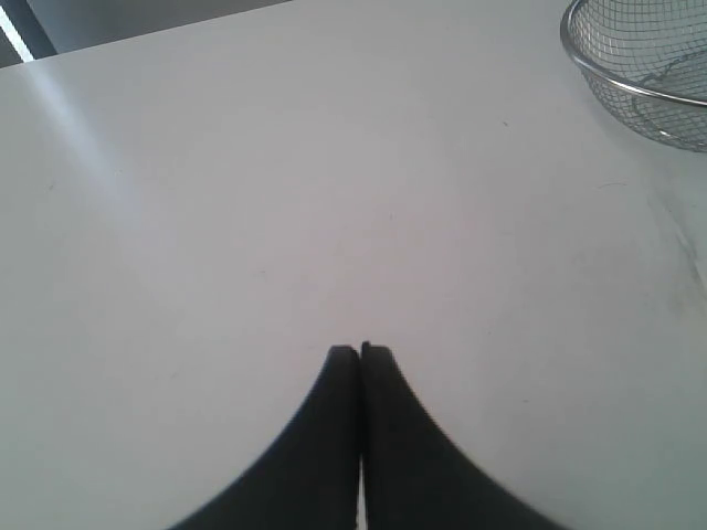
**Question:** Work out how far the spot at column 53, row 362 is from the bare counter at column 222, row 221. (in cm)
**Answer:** ~12.8 cm

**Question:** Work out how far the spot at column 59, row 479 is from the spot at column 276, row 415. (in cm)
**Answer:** ~10.2 cm

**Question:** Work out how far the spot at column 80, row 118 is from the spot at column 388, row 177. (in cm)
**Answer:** ~33.4 cm

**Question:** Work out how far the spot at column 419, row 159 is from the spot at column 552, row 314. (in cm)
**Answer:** ~15.4 cm

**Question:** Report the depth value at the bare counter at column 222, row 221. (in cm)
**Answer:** ~36.5 cm

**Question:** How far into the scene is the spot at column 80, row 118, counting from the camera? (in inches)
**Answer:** ~20.7 in

